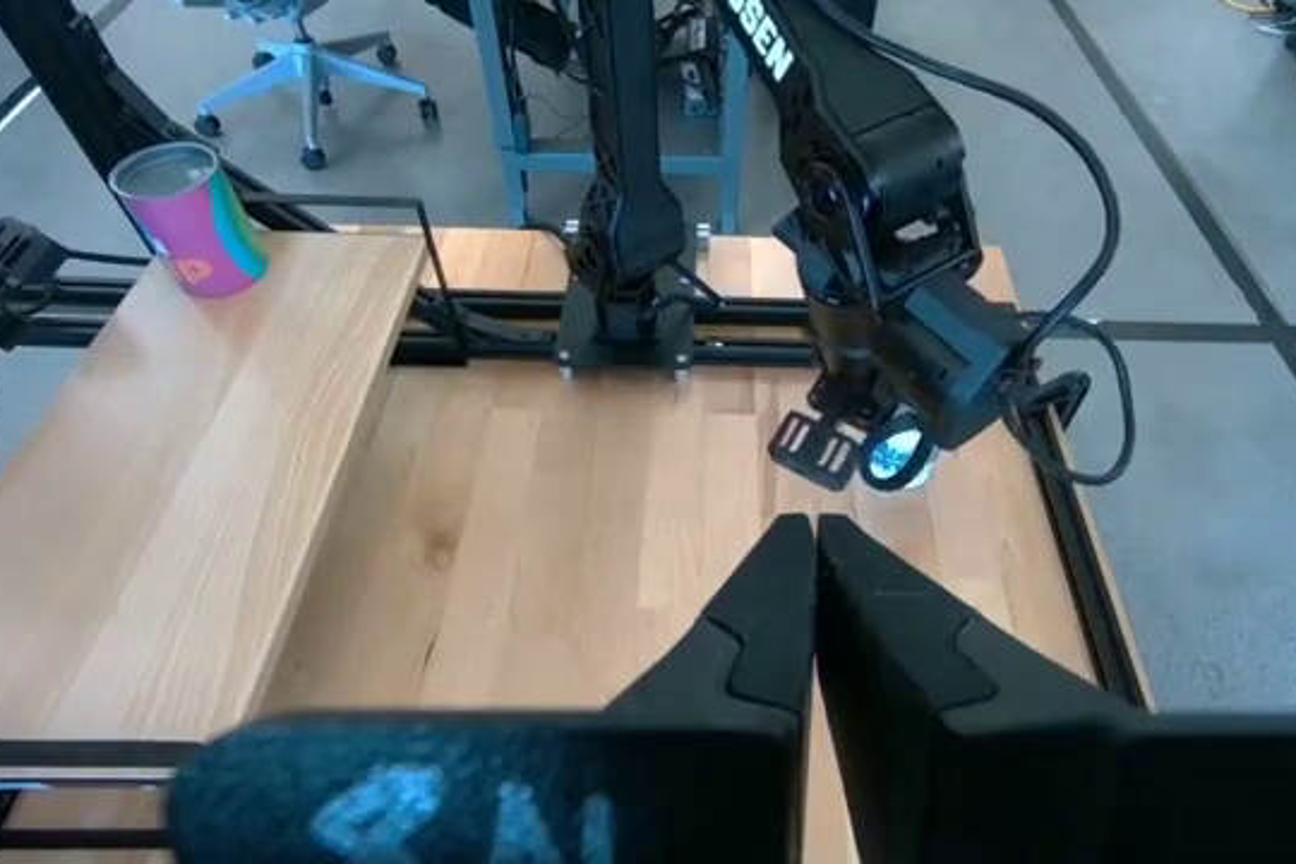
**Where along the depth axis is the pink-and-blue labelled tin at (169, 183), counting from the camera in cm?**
About 52.6 centimeters

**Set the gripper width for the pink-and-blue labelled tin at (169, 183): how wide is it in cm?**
About 6.5 centimeters

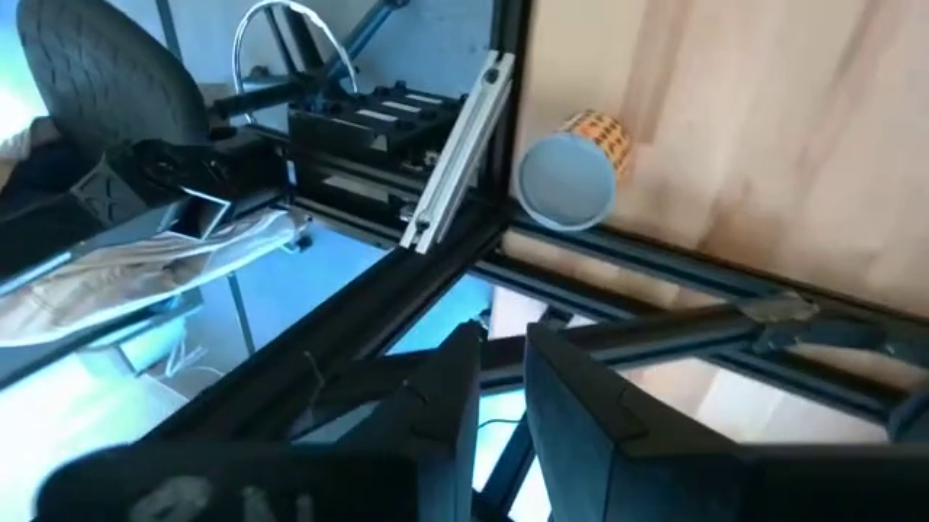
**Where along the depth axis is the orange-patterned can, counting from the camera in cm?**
About 29.7 centimeters

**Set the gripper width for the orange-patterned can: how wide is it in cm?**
About 8.1 centimeters

